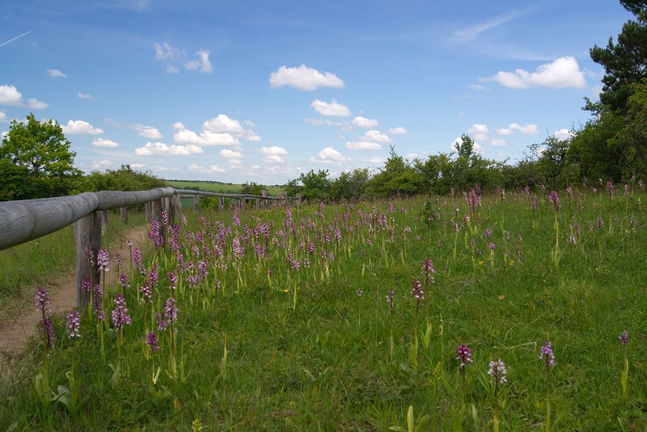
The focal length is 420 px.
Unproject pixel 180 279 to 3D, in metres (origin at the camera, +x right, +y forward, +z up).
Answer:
(-1.59, 4.65, -0.70)

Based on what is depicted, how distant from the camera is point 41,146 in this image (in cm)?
4153

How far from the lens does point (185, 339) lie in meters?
3.50

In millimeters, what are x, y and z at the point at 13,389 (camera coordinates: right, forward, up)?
(-1844, 2492, -1031)

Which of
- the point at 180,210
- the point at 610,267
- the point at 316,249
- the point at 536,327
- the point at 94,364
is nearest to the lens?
the point at 94,364

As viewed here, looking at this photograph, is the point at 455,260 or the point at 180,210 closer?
the point at 455,260

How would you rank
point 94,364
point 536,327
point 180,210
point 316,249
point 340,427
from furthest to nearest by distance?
point 180,210
point 316,249
point 536,327
point 94,364
point 340,427

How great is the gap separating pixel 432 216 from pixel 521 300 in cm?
388

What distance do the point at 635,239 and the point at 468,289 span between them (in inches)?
110

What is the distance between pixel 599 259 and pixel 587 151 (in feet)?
106

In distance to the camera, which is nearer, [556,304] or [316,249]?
[556,304]

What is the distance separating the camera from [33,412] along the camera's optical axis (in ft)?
7.77

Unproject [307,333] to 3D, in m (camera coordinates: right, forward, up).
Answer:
(-0.13, 3.57, -1.00)

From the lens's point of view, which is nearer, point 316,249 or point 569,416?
point 569,416

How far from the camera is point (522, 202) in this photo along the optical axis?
9469 mm

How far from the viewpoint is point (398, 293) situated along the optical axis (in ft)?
14.2

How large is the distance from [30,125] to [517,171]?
46.7m

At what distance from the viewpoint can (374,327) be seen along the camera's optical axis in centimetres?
353

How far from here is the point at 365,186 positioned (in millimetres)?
43250

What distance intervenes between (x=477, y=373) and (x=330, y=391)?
100 centimetres

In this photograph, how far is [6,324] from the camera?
13.4 ft

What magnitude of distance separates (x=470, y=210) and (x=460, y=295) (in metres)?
4.54

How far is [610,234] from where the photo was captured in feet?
18.5
